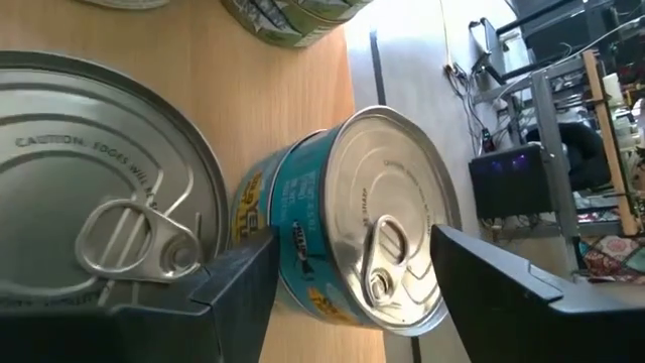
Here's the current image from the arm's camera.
Would a gripper nudging the silver-lidded can at (106, 154) straight to the image's closest side edge push it right or left? Left.
In this photo, which way should my eyes move to go from the albacore tuna can at (364, 191) to the silver-lidded can at (106, 154), right or left? Left.
